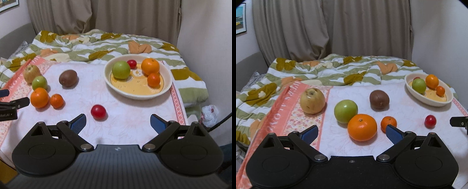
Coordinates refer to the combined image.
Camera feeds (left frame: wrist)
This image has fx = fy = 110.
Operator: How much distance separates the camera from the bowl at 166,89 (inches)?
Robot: 9.7 in.
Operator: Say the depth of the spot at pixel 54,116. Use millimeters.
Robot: 228 mm.
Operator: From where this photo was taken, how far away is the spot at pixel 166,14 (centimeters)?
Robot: 101.6 cm.
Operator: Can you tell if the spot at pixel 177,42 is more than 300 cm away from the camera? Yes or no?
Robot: No.
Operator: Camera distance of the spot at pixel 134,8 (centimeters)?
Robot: 103.5 cm.
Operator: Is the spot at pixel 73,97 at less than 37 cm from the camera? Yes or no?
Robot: Yes.
